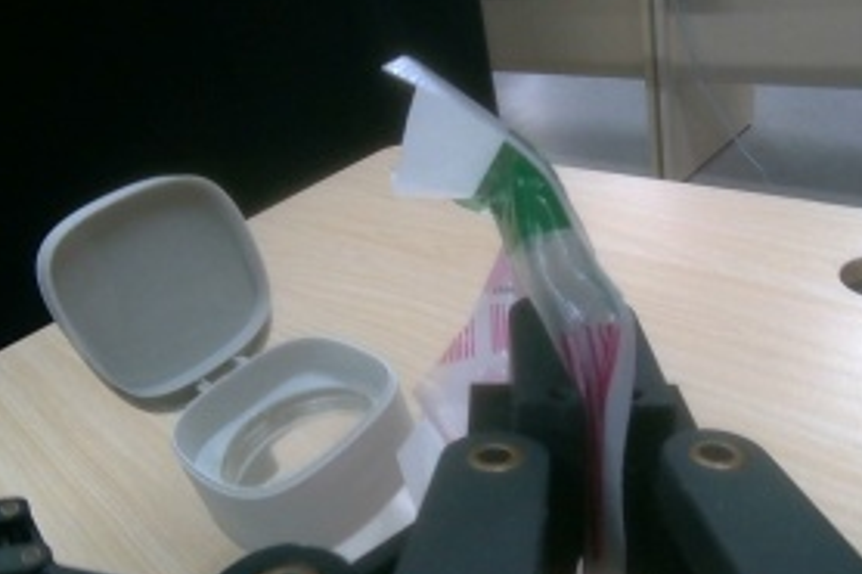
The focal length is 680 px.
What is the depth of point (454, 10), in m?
1.421
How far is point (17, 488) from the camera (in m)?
0.392
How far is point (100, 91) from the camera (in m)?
0.915
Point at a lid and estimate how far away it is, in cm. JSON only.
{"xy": [153, 283], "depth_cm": 24.9}
